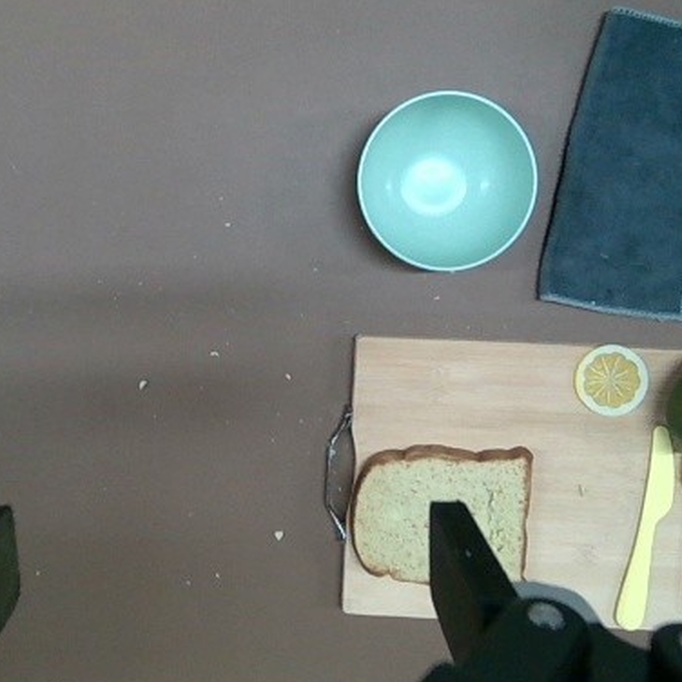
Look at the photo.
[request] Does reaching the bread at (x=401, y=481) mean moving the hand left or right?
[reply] The bread at (x=401, y=481)? right.
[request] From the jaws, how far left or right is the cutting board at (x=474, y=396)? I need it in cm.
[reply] 17.9 centimetres right, approximately.
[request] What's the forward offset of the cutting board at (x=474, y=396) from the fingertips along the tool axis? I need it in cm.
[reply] Roughly 39.3 centimetres ahead of the tips.
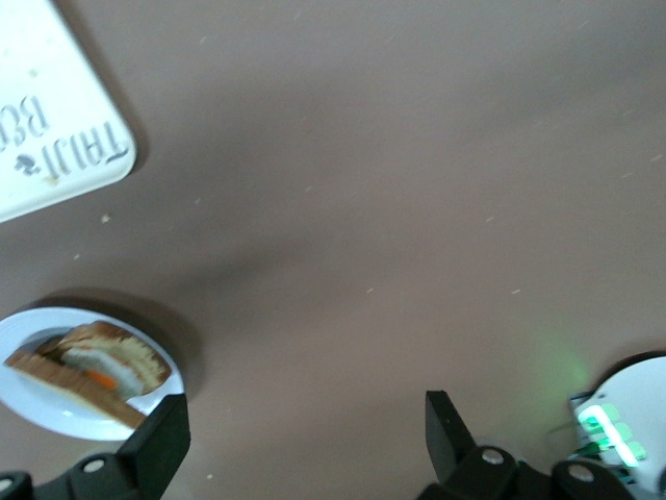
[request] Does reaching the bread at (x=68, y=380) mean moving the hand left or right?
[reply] The bread at (x=68, y=380)? left.
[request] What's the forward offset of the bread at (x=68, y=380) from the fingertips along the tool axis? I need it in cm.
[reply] Roughly 22.0 centimetres ahead of the tips.
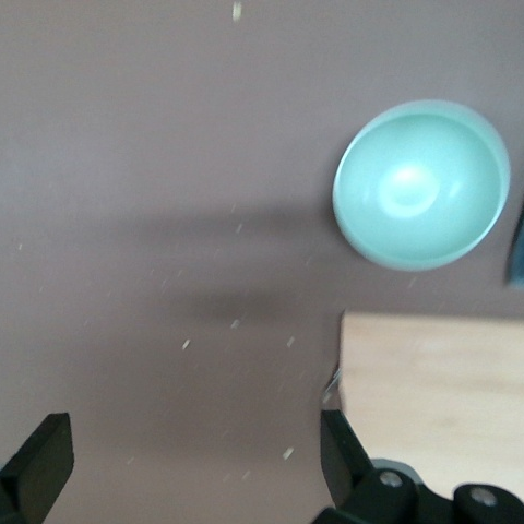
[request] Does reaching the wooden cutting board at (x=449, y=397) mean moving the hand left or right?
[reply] The wooden cutting board at (x=449, y=397)? right.
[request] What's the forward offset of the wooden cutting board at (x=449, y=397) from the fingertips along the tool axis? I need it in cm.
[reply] Roughly 23.5 centimetres ahead of the tips.
